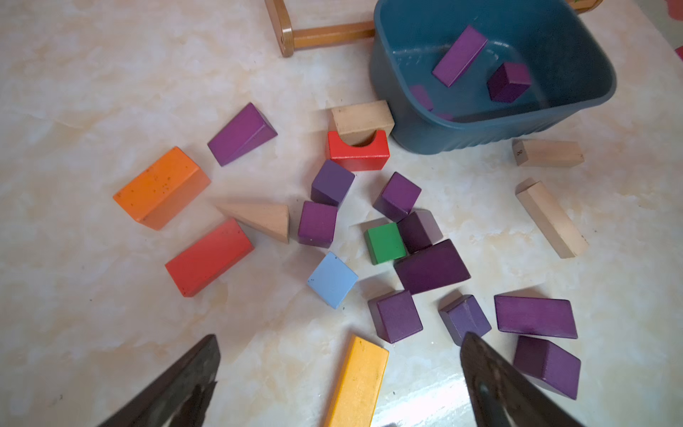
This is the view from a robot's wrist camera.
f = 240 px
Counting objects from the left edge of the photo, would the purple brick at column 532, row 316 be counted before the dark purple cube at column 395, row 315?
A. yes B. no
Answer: B. no
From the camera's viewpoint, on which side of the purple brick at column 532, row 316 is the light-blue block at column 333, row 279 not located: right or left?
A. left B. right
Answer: B. right
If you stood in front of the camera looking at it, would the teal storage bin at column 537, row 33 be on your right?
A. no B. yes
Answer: A. no
